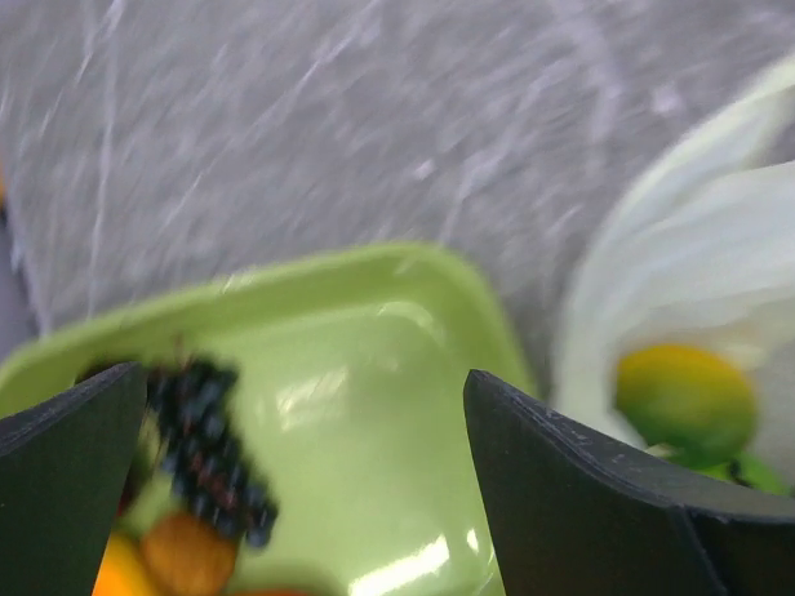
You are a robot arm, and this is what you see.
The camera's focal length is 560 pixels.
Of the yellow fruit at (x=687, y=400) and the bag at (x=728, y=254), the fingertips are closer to the bag.
